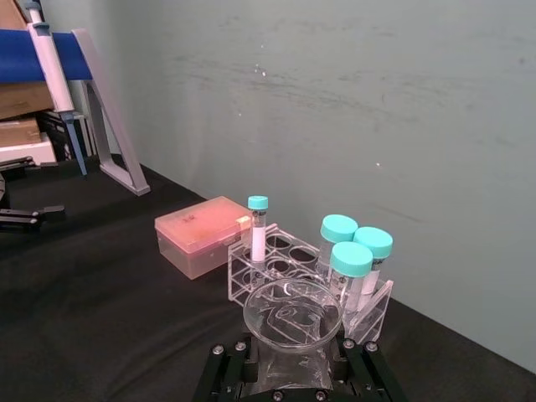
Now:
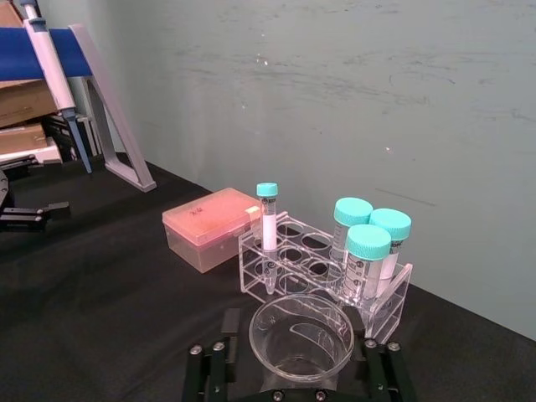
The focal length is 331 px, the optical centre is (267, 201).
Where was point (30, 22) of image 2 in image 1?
[34, 26]
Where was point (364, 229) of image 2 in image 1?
[348, 247]
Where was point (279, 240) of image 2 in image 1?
[267, 251]
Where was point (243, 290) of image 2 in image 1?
[230, 298]
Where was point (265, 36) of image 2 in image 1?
[264, 48]
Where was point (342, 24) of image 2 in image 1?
[339, 42]
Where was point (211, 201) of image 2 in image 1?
[203, 209]
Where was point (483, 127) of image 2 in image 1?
[469, 149]
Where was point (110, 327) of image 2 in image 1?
[99, 329]
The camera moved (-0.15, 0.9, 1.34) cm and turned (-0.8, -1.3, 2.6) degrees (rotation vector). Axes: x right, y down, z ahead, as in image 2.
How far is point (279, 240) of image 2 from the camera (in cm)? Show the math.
Same point in image 1: (267, 251)
Lens distortion: small
Without the rotation = (267, 251) rotated by (0.8, 1.3, -2.6) degrees = (277, 246)
Disparity in y = 246 - 240 = 6 px, too small to triangulate
Estimated depth ≈ 35.8 cm
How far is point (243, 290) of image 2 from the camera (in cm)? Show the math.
Same point in image 1: (230, 298)
Lens distortion: small
Without the rotation = (230, 298) rotated by (0.8, 1.3, -2.6) degrees = (242, 294)
Disparity in y = 294 - 290 = 4 px, too small to triangulate
Estimated depth ≈ 37.6 cm
